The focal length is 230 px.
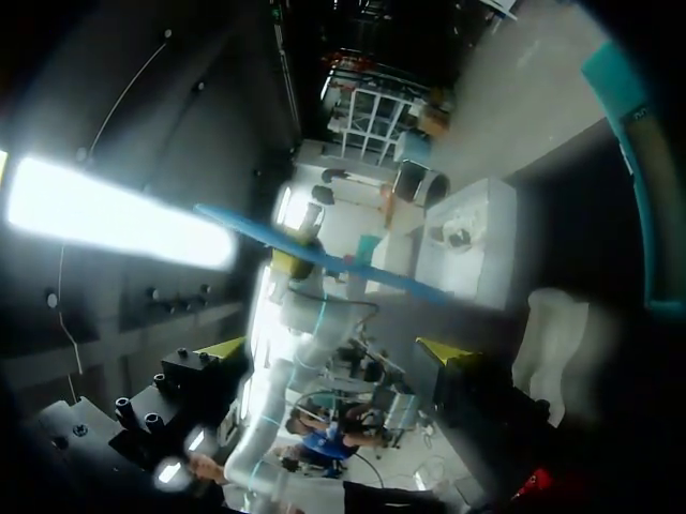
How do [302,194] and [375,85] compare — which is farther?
[302,194]

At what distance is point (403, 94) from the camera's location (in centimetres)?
246.1

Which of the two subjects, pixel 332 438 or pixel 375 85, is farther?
pixel 375 85

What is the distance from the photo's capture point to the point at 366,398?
2.02 meters

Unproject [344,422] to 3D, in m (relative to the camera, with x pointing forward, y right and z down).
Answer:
(1.958, 0.092, 1.755)

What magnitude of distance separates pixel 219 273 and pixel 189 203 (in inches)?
72.70

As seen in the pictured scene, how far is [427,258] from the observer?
0.75m

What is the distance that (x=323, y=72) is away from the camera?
327.6 cm

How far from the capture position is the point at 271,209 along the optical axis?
4797mm

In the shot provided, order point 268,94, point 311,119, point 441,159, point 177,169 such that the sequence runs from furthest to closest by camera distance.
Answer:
point 311,119, point 268,94, point 441,159, point 177,169

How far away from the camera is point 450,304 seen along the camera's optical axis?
643 mm

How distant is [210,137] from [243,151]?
109.5cm

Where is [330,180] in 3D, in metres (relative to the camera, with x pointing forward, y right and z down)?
(4.737, -0.117, -1.696)

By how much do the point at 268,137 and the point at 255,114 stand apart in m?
0.85

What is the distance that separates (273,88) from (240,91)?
59.5cm

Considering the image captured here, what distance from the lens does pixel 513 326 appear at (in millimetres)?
346

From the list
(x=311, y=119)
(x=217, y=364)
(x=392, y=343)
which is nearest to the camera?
(x=217, y=364)

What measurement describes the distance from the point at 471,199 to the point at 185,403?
0.61 metres

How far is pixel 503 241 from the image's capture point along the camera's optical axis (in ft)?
1.29

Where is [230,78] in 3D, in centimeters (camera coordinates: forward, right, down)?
(228.4, -155.1, -265.4)

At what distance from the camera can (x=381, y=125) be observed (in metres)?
3.62

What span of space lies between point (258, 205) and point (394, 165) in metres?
3.18
